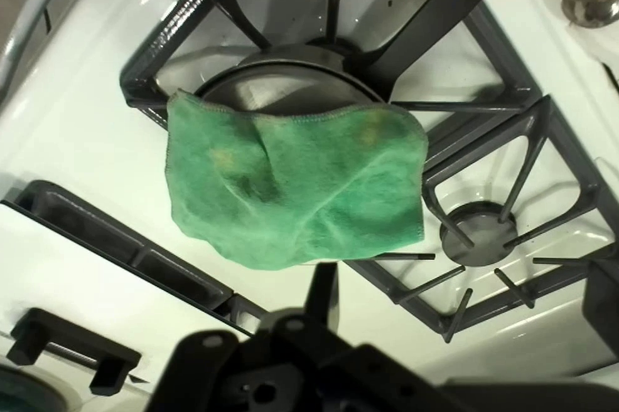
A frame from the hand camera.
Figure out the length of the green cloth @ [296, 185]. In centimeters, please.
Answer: It comes to about 17.4 centimeters.
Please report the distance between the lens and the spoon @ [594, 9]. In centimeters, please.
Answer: The camera is 30.5 centimeters from the spoon @ [594, 9].
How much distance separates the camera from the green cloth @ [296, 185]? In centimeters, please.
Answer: I'd estimate 28.0 centimeters.
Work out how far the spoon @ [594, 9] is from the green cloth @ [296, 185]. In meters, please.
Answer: It comes to 0.227 meters.
